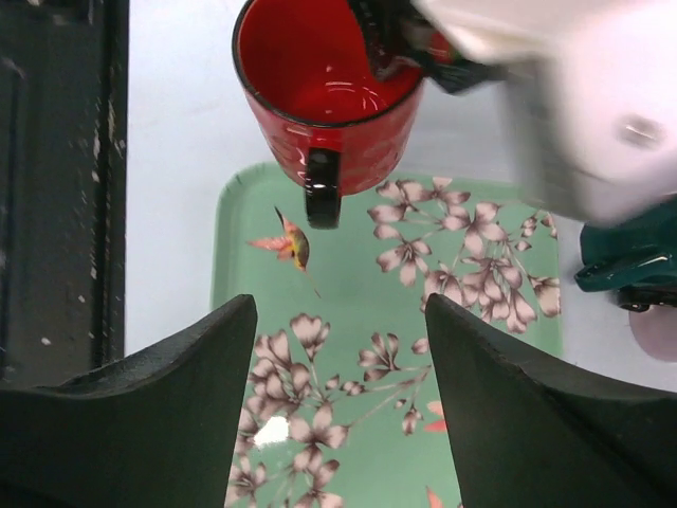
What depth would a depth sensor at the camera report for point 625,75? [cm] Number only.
8.1
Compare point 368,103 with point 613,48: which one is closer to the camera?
point 613,48
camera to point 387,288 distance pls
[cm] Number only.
35.9
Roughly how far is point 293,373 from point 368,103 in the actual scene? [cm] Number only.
21.4
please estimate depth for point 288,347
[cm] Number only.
33.5
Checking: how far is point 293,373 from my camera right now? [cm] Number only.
33.3
